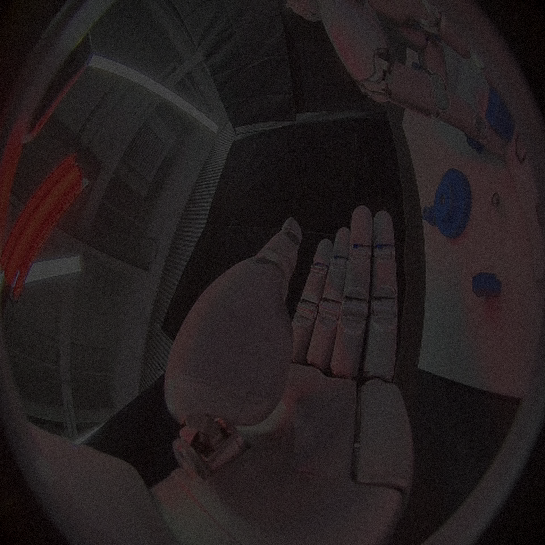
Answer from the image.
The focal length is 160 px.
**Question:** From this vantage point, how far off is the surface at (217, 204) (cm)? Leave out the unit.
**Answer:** 114.5

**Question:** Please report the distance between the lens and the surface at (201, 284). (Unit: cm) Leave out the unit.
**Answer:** 97.4

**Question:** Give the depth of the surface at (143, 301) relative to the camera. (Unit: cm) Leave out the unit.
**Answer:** 134.0

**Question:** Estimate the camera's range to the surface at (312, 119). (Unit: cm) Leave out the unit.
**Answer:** 94.3

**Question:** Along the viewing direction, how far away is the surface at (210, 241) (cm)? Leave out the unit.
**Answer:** 107.2

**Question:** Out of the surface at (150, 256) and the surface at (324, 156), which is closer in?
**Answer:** surface at (324, 156)

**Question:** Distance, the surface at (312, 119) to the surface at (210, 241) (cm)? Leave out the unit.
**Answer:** 107.7

